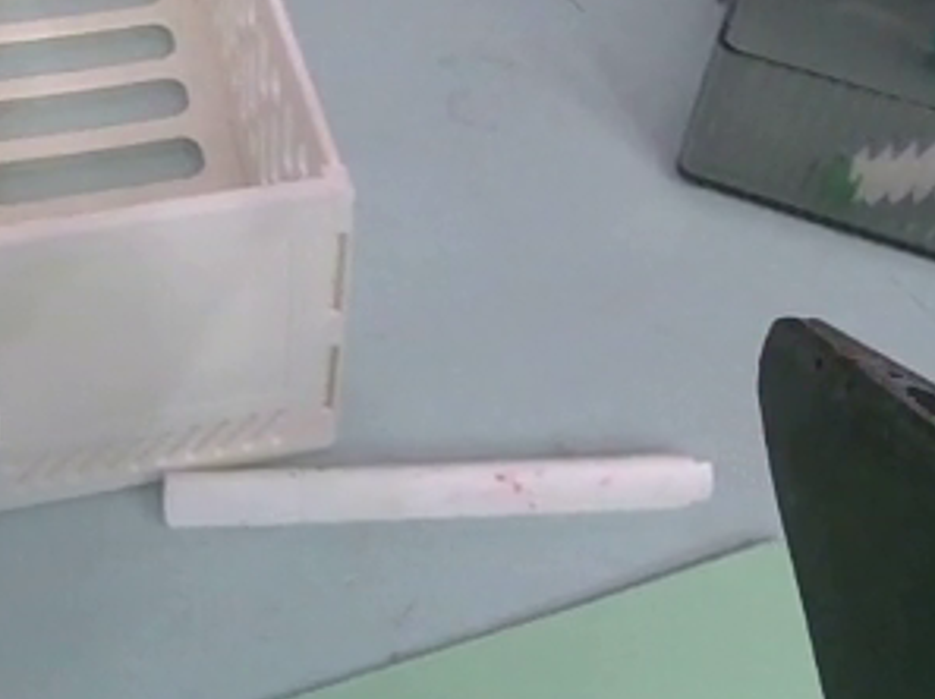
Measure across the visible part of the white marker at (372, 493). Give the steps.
Actual size ≈ 12.4 cm
Edge pixels: (164, 501), (712, 481)
Apparent size = √((712 - 164)² + (501 - 481)²) = 548 px
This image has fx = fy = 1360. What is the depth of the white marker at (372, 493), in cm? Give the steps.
Depth = focal length × actual size / apparent size = 1360 × 12.4 / 548 = 30.8 cm
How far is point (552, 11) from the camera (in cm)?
42.3
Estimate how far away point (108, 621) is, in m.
0.282
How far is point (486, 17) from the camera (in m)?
0.419
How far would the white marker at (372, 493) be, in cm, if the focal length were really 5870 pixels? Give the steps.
Depth = focal length × actual size / apparent size = 5870 × 12.4 / 548 = 132.8 cm
